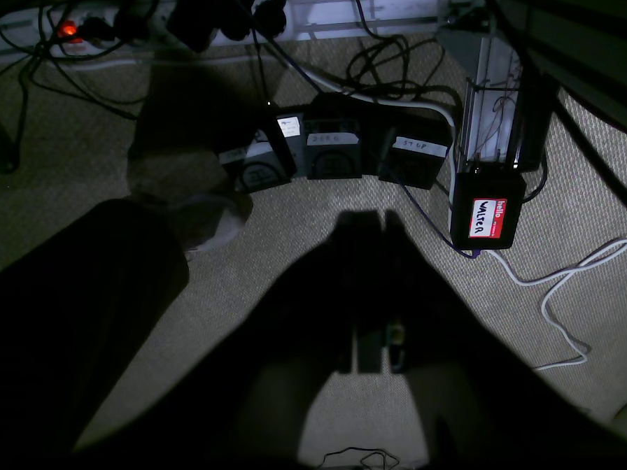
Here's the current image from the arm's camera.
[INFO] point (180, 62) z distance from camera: 57.5 cm
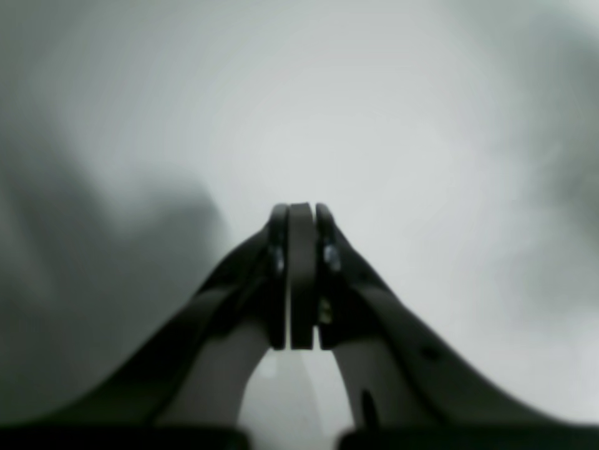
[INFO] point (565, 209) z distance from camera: 16.9 cm
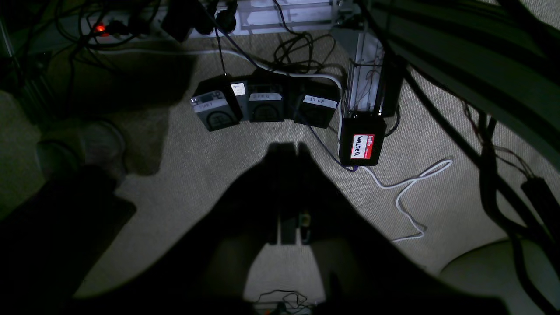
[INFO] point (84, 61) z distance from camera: 56.2 cm
